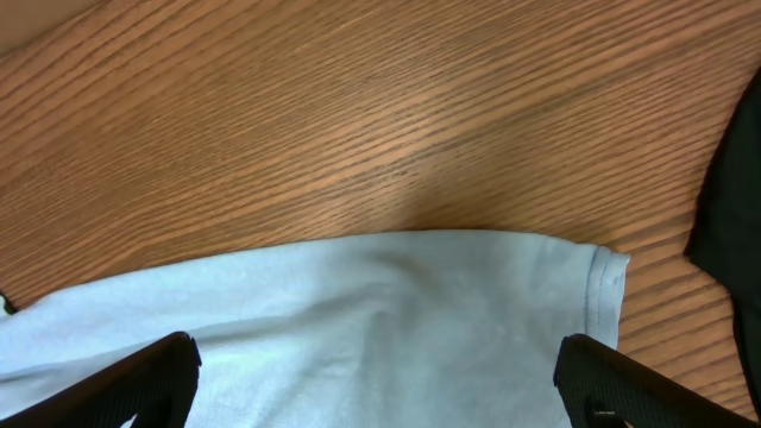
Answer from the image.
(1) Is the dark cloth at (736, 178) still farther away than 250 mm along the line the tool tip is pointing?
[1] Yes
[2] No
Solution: [2] No
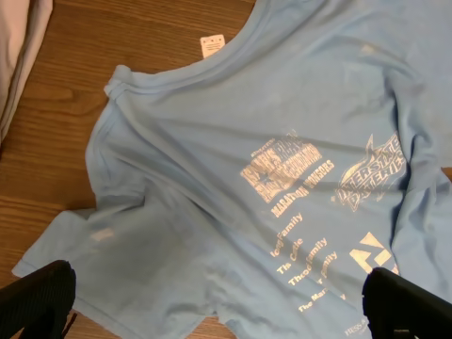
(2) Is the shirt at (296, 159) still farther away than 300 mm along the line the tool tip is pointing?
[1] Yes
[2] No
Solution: [2] No
